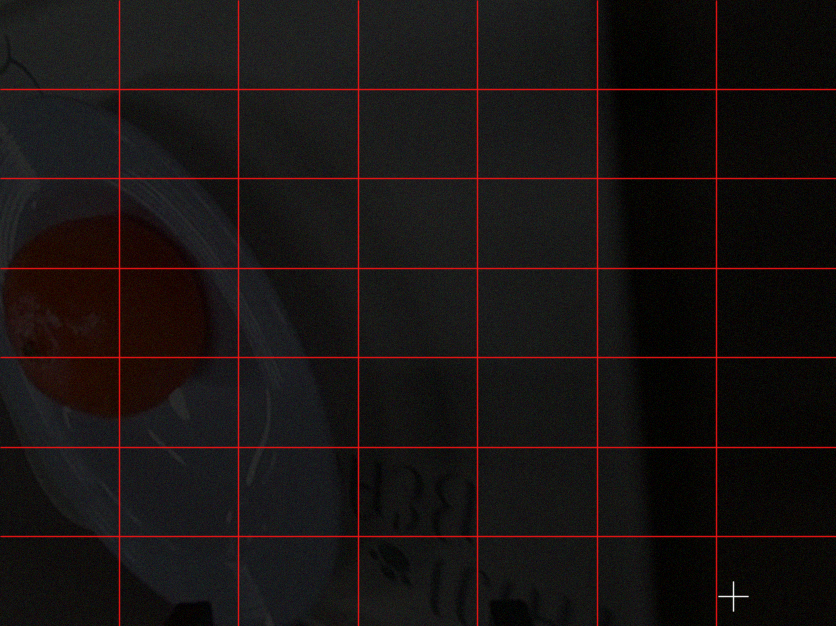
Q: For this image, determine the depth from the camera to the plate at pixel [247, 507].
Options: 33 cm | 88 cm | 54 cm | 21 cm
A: 33 cm
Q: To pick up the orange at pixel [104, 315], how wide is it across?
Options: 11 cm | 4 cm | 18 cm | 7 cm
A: 7 cm
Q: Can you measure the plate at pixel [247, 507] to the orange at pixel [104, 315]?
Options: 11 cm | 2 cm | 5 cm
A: 11 cm
